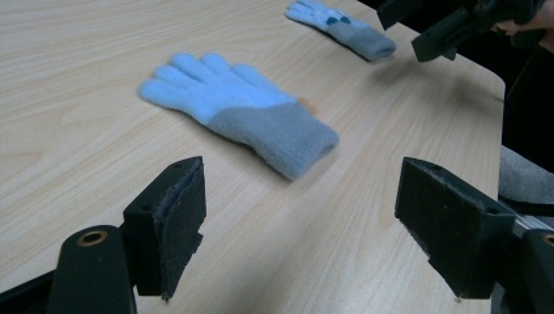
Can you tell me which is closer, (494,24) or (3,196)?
(3,196)

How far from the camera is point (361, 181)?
190 millimetres

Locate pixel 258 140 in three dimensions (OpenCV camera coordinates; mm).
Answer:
(-11, -10, 166)

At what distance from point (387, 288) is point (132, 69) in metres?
0.21

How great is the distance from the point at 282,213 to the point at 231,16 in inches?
9.07

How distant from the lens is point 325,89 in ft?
0.83

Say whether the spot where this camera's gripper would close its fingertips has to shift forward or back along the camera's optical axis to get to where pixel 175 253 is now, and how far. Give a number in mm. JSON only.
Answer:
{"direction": "back", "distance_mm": 39}

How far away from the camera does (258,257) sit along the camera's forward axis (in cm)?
13.9

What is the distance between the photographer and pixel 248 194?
0.16 metres

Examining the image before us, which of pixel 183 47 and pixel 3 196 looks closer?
pixel 3 196

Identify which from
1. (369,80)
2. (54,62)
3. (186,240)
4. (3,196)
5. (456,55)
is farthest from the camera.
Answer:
(456,55)

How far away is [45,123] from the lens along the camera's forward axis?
15.7 cm

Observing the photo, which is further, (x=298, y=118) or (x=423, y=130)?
(x=423, y=130)

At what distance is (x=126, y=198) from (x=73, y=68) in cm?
11.1

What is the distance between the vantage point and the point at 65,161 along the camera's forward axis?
145 mm

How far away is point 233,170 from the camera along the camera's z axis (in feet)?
0.56

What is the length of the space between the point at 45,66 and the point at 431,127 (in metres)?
0.30

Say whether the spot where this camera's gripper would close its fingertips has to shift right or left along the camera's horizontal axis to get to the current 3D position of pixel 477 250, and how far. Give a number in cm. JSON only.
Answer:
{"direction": "right", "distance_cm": 3.9}

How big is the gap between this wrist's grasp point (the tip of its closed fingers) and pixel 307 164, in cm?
5.4

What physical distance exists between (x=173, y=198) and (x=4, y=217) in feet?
0.34

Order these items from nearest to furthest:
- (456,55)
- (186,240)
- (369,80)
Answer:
1. (186,240)
2. (369,80)
3. (456,55)

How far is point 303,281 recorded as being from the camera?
13.7 centimetres

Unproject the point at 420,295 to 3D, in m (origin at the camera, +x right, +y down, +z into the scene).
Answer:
(0.075, 0.072, 0.147)

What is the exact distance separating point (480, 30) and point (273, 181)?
0.624 feet

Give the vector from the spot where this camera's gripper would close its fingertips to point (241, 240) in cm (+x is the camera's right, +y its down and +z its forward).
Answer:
(-2.8, 3.4, 2.9)

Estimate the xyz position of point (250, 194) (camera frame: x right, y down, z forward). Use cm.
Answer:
(-1.5, 2.1, 16.1)

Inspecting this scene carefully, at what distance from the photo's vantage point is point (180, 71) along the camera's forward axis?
207 mm
